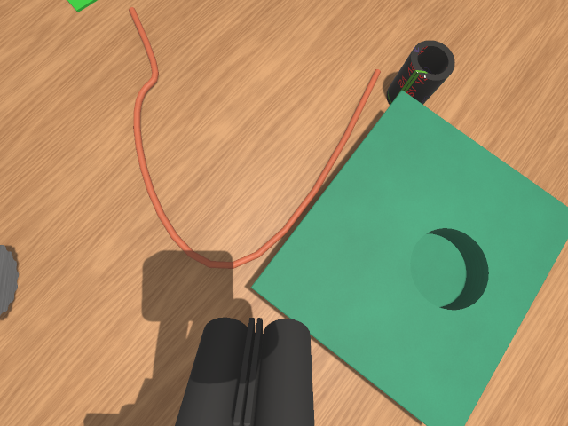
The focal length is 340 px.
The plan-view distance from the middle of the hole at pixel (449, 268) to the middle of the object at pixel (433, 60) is 5.5 inches.
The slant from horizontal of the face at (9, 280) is 90°.
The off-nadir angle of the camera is 13°.
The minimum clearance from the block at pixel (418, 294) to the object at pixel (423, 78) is 0.4 inches.
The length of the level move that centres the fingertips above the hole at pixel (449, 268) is 4.8 inches.
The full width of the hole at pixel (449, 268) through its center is 2.0 inches.
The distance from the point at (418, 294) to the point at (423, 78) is 5.6 inches.
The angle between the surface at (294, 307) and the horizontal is 0°.
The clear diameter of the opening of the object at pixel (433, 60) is 0.9 inches.
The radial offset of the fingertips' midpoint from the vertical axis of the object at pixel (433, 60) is 8.0 inches.
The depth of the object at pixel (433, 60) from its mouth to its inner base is 1.6 inches.
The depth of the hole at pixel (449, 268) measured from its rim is 0.9 inches.
